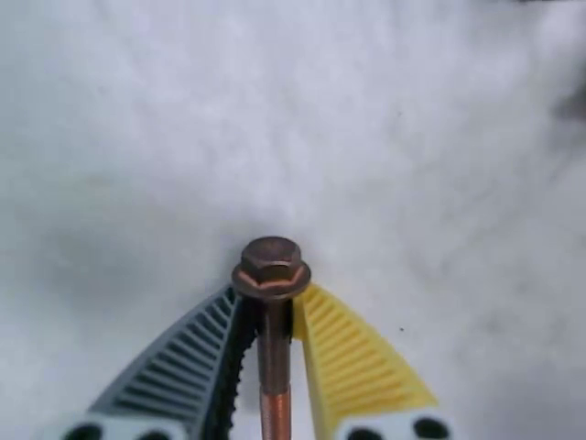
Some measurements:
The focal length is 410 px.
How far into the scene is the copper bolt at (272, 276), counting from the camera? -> I'd say 4.3 in.
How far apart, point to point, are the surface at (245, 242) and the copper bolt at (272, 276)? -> Just about 0.9 in.
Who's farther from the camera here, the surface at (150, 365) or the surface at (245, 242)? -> Farther: the surface at (245, 242)
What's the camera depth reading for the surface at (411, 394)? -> Estimated at 3.3 in.
